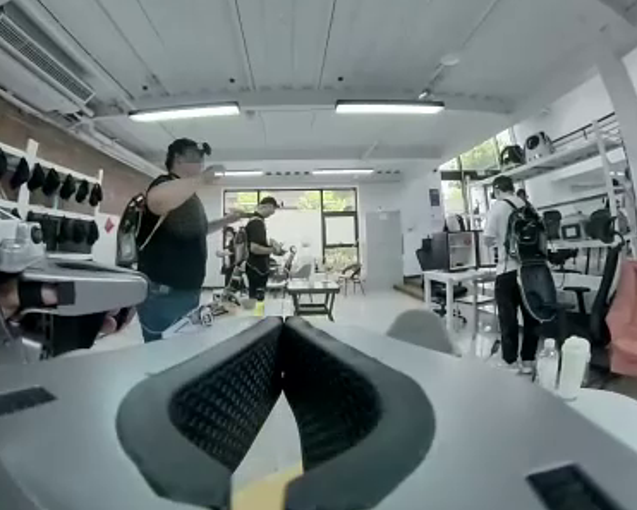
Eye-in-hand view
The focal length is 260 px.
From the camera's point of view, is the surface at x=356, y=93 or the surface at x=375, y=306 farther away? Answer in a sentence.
Between the surface at x=375, y=306 and the surface at x=356, y=93, the more distant from the lens is the surface at x=375, y=306.

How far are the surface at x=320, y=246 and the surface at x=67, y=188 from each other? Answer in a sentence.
The estimated distance from the surface at x=67, y=188 to the surface at x=320, y=246 is 432 centimetres.

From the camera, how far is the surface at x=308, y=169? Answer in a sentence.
The surface at x=308, y=169 is at a depth of 471 centimetres.

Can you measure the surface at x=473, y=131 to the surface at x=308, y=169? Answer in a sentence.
The distance of the surface at x=473, y=131 from the surface at x=308, y=169 is about 293 centimetres.

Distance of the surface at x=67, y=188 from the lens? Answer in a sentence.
The z-distance from the camera to the surface at x=67, y=188 is 180 centimetres.

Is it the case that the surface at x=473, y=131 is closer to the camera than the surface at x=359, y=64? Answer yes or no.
no

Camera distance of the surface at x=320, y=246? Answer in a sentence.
The camera sees the surface at x=320, y=246 at a depth of 534 centimetres.

